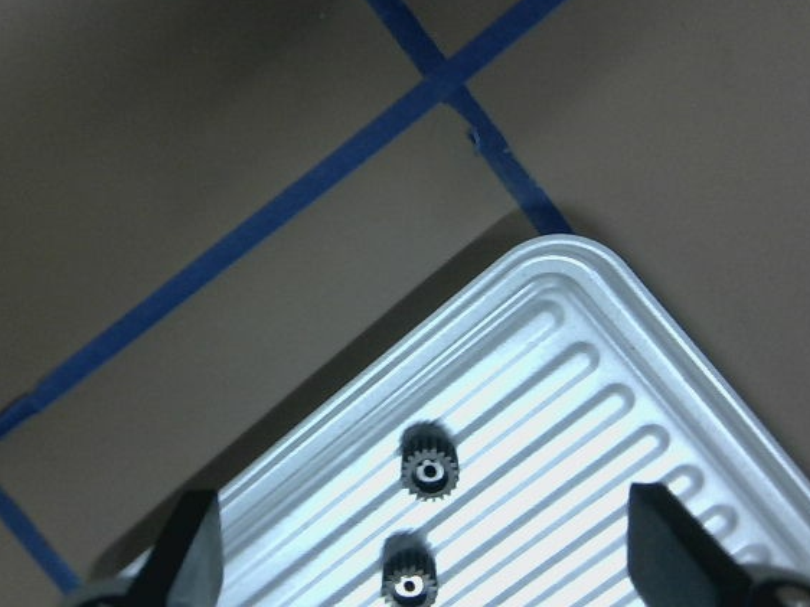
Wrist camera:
**How far must the arm move sideways so the gripper is aligned with the small toothed gear at pixel (430, 456) in mm?**
9 mm right

**In the direction the gripper is pointing, how far off is the small toothed gear at pixel (430, 456) in mm?**
About 79 mm

